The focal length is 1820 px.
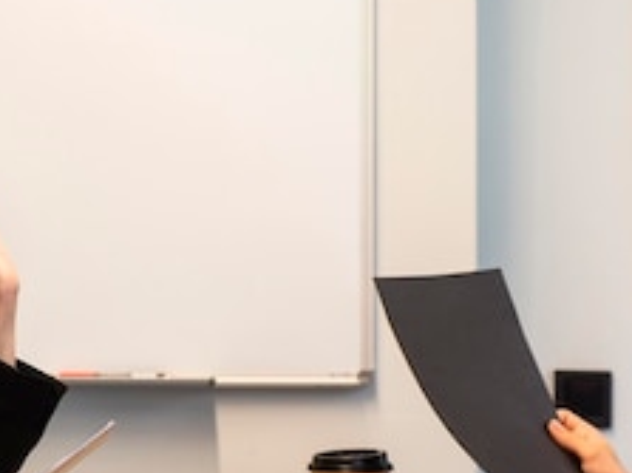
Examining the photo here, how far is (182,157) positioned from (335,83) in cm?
28

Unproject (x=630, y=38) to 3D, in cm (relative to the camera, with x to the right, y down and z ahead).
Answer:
(54, -34, 312)

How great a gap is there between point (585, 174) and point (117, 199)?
31.3 inches

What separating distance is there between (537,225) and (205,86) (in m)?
0.61

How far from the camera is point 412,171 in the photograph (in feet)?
9.78

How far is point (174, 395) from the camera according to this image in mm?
2995

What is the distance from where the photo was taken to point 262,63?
2995 millimetres

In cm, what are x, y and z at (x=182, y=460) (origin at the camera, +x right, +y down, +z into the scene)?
(-22, 37, 300)

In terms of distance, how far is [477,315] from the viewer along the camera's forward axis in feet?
5.96

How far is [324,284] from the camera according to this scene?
117 inches

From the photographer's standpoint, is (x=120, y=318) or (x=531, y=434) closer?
(x=531, y=434)

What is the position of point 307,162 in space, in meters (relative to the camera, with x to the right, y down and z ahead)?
(-0.01, -0.12, 2.98)

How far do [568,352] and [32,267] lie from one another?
91 cm

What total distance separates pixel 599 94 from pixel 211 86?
2.20 ft

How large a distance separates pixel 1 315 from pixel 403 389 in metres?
1.06

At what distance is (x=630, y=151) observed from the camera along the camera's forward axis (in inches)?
122

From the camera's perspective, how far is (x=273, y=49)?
2.99 m

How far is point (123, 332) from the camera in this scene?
2973 mm

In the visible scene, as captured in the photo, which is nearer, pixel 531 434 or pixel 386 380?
pixel 531 434

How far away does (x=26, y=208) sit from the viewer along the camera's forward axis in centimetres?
298

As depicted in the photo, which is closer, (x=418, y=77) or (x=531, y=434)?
(x=531, y=434)
